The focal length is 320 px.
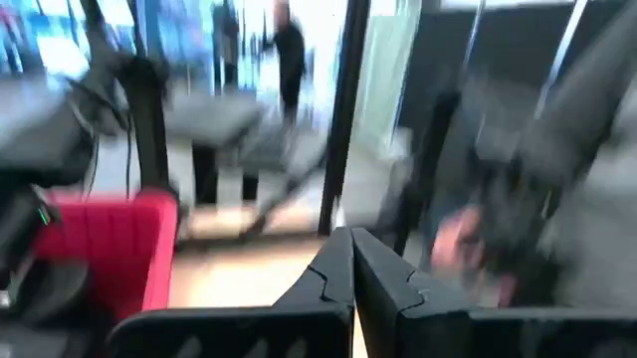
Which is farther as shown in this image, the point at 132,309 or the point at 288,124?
the point at 288,124

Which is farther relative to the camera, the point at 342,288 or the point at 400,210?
the point at 400,210

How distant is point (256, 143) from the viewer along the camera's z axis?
108.1cm

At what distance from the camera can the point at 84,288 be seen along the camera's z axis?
1.405ft

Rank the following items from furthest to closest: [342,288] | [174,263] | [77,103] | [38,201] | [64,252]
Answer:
[174,263]
[64,252]
[77,103]
[38,201]
[342,288]

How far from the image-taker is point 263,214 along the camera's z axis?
2.449ft

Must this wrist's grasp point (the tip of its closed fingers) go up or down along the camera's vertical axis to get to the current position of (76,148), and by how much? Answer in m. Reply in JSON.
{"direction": "up", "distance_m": 0.055}

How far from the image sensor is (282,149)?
3.494ft

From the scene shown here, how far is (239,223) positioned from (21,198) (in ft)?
1.64

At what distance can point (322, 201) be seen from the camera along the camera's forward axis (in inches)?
30.19

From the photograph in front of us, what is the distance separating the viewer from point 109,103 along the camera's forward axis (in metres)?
0.42

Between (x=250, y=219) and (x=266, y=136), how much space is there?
0.44 m

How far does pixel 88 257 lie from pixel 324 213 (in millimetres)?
468

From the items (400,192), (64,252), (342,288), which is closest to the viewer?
(342,288)

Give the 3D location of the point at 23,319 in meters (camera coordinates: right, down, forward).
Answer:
(-0.356, 0.165, 0.382)

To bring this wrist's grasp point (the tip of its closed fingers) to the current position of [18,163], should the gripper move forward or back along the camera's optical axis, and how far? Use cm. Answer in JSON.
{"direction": "forward", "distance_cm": 18.9}

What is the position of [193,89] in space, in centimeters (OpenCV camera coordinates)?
(-57.9, -42.4, 145.9)

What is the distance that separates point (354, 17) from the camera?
59.0 centimetres

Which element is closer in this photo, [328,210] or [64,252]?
[64,252]

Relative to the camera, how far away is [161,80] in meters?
0.52

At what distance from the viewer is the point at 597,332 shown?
3.6 cm

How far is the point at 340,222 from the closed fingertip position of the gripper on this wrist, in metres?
0.66

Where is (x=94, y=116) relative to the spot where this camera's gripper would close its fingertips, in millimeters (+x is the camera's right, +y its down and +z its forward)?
(-291, -100, 285)

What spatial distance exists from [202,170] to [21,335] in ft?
2.28

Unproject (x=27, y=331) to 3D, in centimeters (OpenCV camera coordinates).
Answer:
(-34.4, 17.5, 37.5)

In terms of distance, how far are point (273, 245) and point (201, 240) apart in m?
0.16
